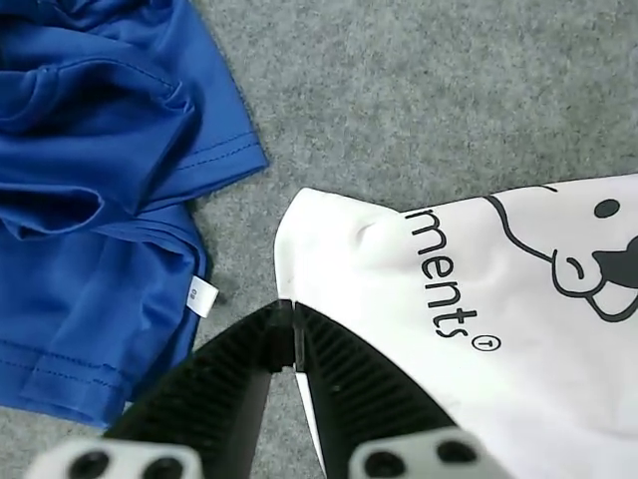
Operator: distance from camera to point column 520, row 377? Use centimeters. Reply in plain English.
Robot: The depth of point column 520, row 377 is 18.4 centimeters.
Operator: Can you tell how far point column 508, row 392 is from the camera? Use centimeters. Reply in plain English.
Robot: Point column 508, row 392 appears at a camera distance of 18.4 centimeters.
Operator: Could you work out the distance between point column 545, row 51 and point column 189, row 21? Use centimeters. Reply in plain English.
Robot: Point column 189, row 21 lies at a distance from point column 545, row 51 of about 15.9 centimeters.
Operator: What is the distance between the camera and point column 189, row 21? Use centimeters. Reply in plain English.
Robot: From the lens, point column 189, row 21 is about 20.5 centimeters away.
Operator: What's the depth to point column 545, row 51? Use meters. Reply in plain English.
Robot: From where the picture was taken, point column 545, row 51 is about 0.202 meters away.
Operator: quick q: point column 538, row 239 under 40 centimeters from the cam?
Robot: yes
